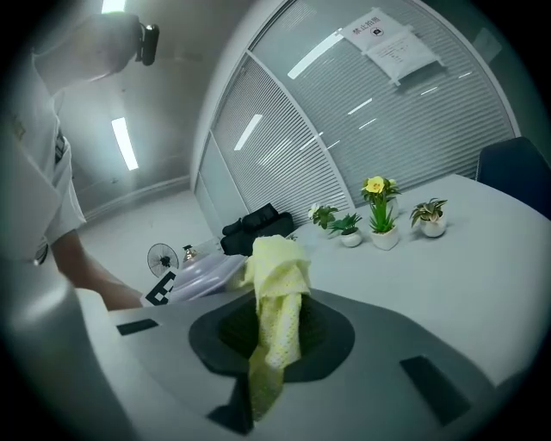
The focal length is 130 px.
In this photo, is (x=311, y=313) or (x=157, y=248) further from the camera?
(x=157, y=248)

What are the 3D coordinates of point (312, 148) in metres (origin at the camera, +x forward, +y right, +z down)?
(0.769, 0.251, -0.466)

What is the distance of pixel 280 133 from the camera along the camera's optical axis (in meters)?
0.881

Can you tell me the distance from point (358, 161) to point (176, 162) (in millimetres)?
3633

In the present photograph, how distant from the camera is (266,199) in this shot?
1278 mm

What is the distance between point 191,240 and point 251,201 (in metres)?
2.636

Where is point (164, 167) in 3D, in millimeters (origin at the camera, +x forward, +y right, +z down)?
(2477, -2659, -1272)

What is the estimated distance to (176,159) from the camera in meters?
2.541

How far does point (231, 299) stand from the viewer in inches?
2.96

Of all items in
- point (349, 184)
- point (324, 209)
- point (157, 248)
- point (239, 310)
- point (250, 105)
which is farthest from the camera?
point (157, 248)

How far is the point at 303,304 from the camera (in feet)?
0.270

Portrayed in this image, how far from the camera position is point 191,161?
256.8 cm

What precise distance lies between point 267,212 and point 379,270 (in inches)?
38.04

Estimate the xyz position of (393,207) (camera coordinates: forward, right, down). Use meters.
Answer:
(0.327, 0.380, -0.041)

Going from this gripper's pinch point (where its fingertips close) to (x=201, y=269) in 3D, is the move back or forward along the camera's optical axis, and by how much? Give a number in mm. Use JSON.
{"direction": "back", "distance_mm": 24}

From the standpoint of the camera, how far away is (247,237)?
1.240m

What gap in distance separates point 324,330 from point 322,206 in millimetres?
470

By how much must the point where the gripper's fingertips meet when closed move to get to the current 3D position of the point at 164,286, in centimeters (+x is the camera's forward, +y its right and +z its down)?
(2.0, -13.4, 3.2)

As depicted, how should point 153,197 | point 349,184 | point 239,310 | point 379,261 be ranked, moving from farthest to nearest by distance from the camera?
point 153,197 → point 349,184 → point 379,261 → point 239,310

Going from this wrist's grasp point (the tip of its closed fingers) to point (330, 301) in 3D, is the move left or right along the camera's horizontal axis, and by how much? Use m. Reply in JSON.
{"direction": "right", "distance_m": 0.043}

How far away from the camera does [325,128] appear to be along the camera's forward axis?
2.192 feet

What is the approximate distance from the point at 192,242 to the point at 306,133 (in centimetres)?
353.6

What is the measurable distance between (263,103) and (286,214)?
95.7cm

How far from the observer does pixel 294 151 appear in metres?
0.866

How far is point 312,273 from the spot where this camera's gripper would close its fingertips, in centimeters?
26.4

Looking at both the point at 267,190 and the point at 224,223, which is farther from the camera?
the point at 224,223

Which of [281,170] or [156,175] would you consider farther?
[156,175]
